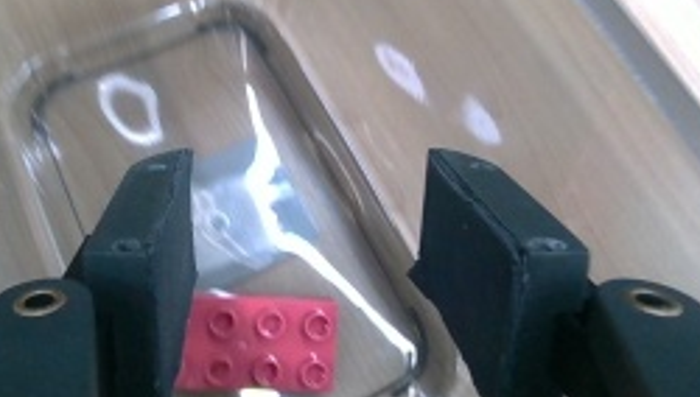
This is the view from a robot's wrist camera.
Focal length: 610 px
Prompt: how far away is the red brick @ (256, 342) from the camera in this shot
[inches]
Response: That's 8.2 inches.

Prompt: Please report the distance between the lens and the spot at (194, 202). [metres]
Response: Looks like 0.235 metres.

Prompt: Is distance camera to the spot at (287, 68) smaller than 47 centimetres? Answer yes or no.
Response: Yes

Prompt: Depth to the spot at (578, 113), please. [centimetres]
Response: Its depth is about 28.8 centimetres.

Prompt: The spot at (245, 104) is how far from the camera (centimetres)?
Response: Close to 25.3 centimetres.

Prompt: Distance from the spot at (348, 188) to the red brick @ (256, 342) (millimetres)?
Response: approx 75 millimetres

